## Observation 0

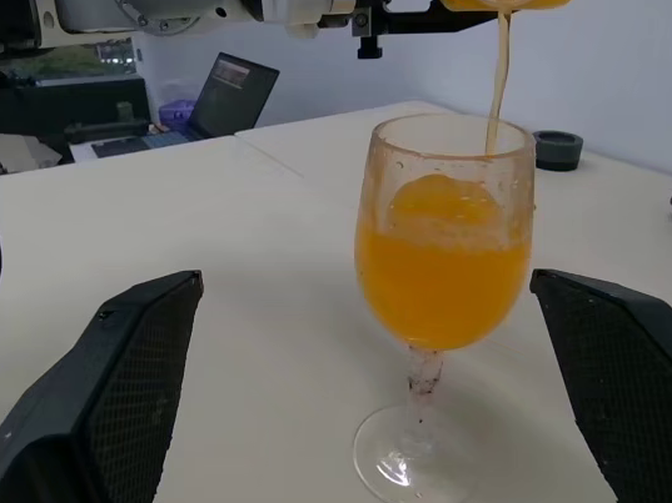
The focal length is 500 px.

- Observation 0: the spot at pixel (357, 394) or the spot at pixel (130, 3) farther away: The spot at pixel (357, 394).
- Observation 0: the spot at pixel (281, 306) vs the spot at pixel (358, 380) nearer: The spot at pixel (358, 380).
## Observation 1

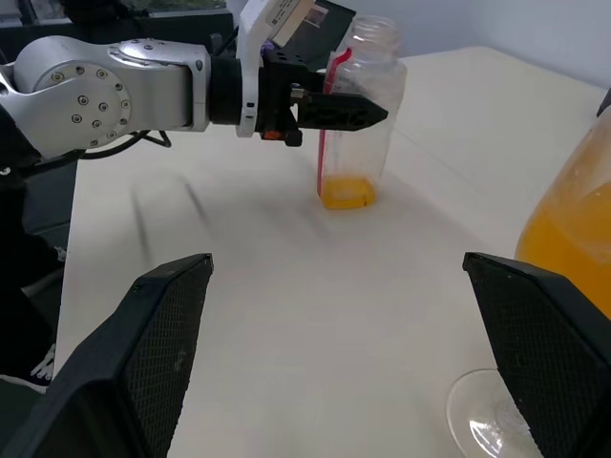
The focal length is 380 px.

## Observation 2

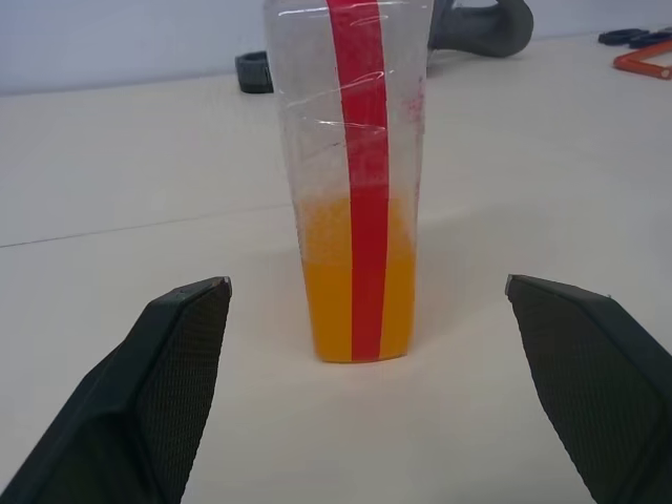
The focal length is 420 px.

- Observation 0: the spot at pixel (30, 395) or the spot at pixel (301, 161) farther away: The spot at pixel (301, 161).
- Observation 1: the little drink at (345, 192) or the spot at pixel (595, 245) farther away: The little drink at (345, 192).
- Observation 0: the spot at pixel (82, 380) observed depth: 61 mm.
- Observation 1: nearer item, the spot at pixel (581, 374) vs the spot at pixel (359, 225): The spot at pixel (581, 374).
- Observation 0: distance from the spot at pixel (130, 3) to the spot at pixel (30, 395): 233 mm.
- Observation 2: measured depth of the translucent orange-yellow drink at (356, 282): 149 mm.
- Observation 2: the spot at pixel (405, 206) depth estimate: 138 mm.
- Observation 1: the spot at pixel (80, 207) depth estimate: 361 mm.
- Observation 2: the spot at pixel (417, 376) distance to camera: 160 mm.
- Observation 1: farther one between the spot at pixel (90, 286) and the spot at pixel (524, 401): The spot at pixel (90, 286).
